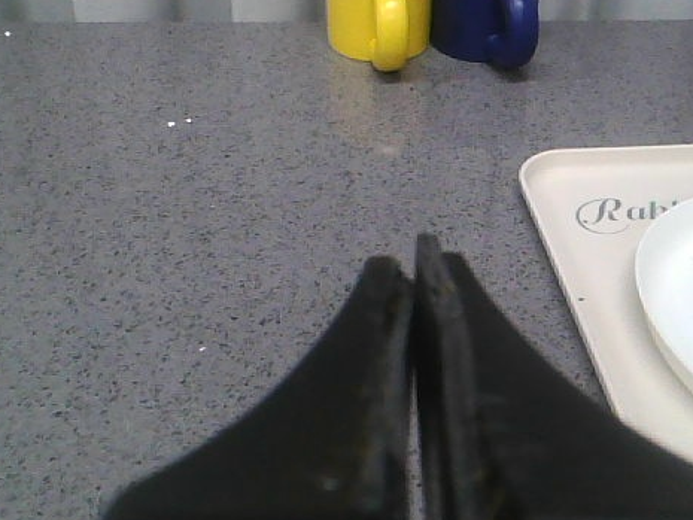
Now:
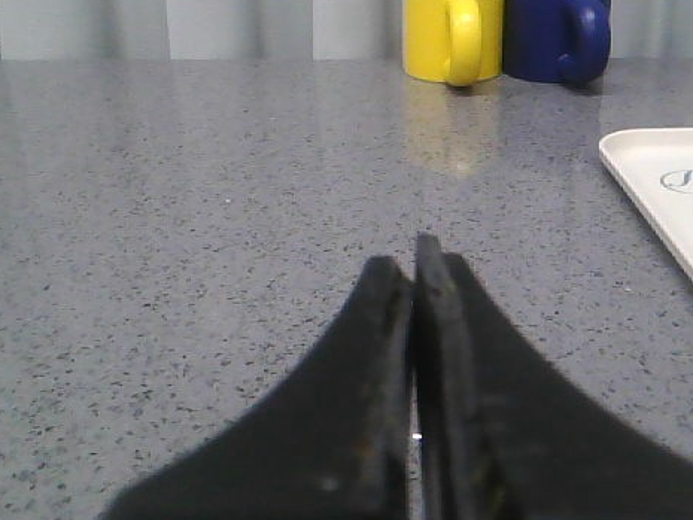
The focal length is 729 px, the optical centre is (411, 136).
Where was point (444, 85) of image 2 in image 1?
[370, 66]
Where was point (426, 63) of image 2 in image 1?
[352, 40]
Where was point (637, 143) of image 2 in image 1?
[556, 166]
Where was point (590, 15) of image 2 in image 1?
[519, 3]
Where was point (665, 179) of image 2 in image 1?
[580, 213]
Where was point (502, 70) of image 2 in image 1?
[430, 43]
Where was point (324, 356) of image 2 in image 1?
on the gripper
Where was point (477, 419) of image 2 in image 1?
on the gripper
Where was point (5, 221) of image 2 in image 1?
out of view
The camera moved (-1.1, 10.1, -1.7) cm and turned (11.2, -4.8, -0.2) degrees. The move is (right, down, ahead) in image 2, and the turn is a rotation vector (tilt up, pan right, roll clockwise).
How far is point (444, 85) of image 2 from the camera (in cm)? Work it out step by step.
Match in image 1: (370, 66)
Lens distortion: small
With the camera's turn undone = (370, 66) rotated by (-11.2, 4.8, 0.2) degrees = (431, 209)
Disparity in y = 209 - 85 = 124 px
Pixels from centre = 209 - 136 = 73 px
Depth = (focal length × move down - pixels from centre × move ahead) / disparity = (729 × 10.1 - 73 × (-1.7)) / 124 = (7362.9 - (-124.1)) / 124 = 7487 / 124 = 60.4 cm
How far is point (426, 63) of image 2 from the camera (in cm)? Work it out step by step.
Match in image 1: (352, 40)
Lens distortion: small
With the camera's turn undone = (352, 40) rotated by (-11.2, 4.8, 0.2) degrees = (414, 183)
Disparity in y = 183 - 63 = 120 px
Pixels from centre = 183 - 136 = 47 px
Depth = (focal length × move down - pixels from centre × move ahead) / disparity = (729 × 10.1 - 47 × (-1.7)) / 120 = (7362.9 - (-79.9)) / 120 = 7442.8 / 120 = 62.0 cm
